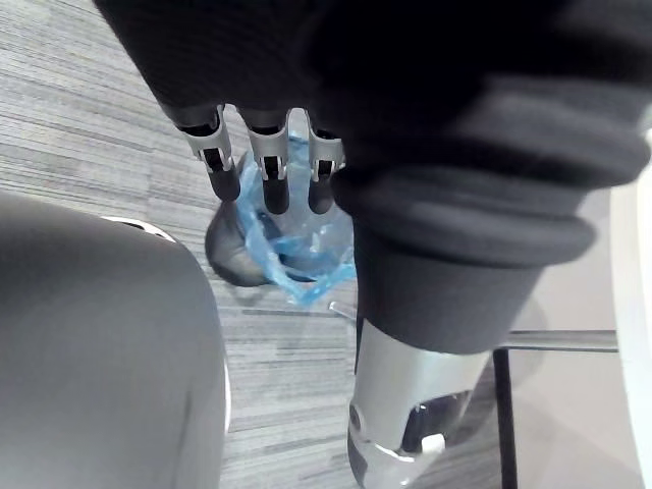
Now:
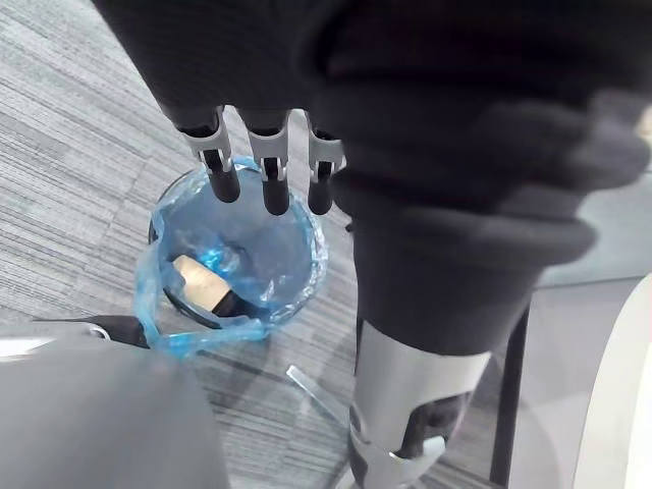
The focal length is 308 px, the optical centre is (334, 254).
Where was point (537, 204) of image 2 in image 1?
on the gripper
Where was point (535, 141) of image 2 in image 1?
on the gripper
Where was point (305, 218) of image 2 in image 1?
hidden
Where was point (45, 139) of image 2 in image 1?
[62, 157]
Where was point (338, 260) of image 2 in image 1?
hidden
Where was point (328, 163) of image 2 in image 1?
on the gripper
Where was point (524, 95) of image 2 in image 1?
on the gripper
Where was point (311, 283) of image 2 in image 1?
hidden
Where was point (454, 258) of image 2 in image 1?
on the gripper
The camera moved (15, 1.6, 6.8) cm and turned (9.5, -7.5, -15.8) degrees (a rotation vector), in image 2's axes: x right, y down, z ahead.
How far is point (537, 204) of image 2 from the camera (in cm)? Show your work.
Match in image 1: it moves with the camera, so can't triangulate
Depth ≈ 5.5 cm
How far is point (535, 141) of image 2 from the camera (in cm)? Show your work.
Match in image 1: it moves with the camera, so can't triangulate
Depth ≈ 4.9 cm
